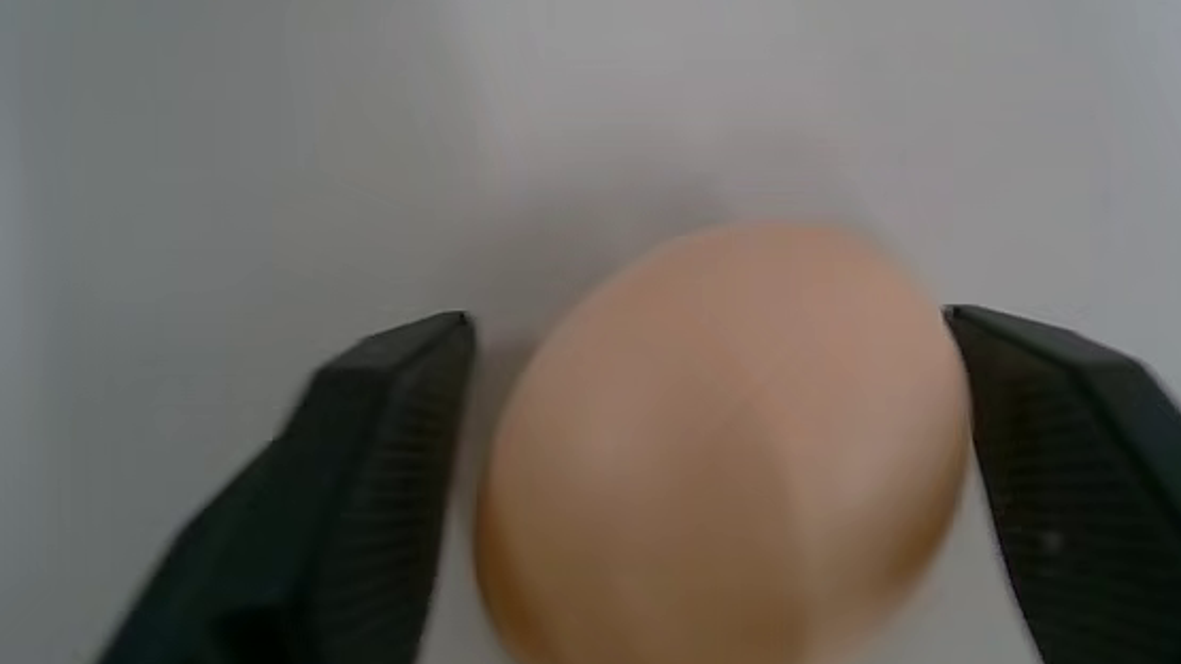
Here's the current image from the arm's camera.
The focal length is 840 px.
The egg at pixel (726, 467) is roughly 5 centimetres across.
